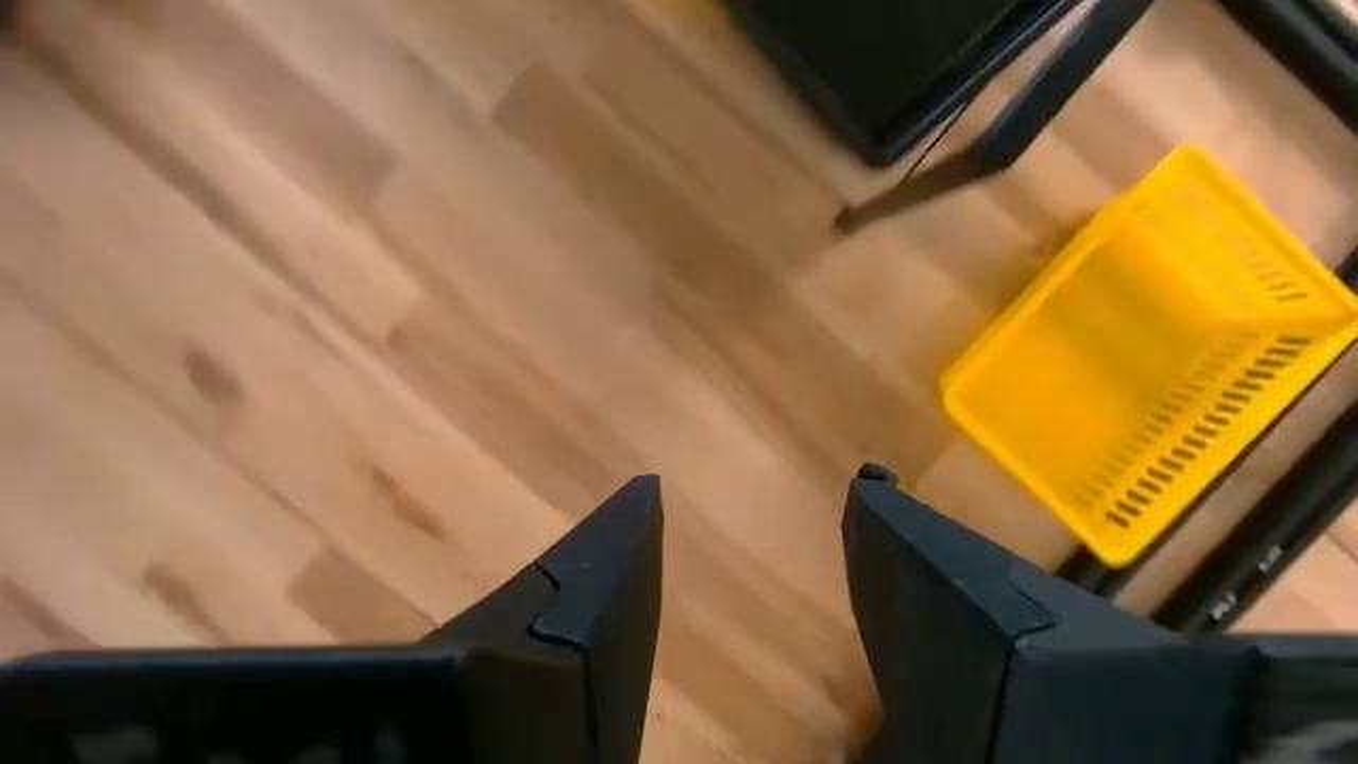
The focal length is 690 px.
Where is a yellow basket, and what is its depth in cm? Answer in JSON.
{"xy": [1180, 321], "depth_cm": 35.4}
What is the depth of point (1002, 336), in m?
0.335
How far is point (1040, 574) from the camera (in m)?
0.072
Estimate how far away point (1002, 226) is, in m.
0.353
